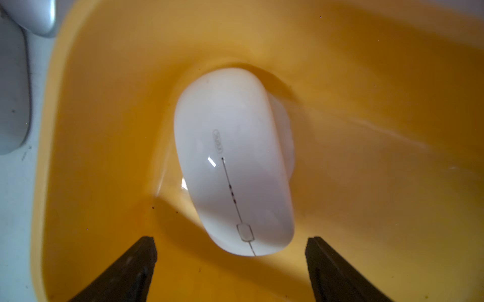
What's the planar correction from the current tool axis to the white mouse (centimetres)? 0.2 centimetres left, 4.4 centimetres up.
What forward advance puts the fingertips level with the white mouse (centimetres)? About 1.6 centimetres.
